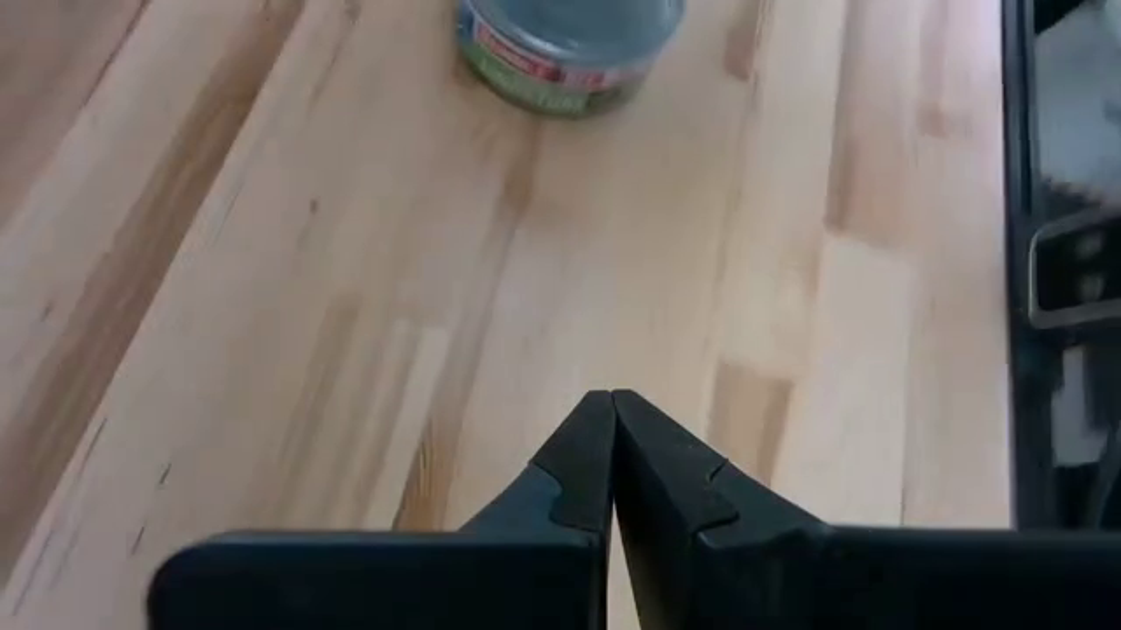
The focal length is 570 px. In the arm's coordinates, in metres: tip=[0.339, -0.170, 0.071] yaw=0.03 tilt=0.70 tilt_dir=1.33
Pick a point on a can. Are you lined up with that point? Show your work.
Can: pixel (570, 42)
Where the gripper would land, going straight down: (541, 455)
Gap right in the image ≈ 0.001 m
Gap up in the image ≈ 0.133 m
Image right, in the arm's axes = (cos(yaw), sin(yaw)) = (cos(0.03), sin(0.03)) = (1.000, 0.030)
Image up, in the arm's axes = (-sin(yaw), cos(yaw)) = (-0.030, 1.000)
Move = gap right × image right + gap up × image up = 0.001 × (1.000, 0.030) + 0.133 × (-0.030, 1.000) = (-0.003, 0.133) m
Goal = tip + move = (0.339, -0.170) + (-0.003, 0.133) = (0.336, -0.037) m
Distance to move = √((-0.003)² + 0.133²) = 0.133 m
Lined up (within 0.02 m)? 0.133 ≥ 0.02, so no
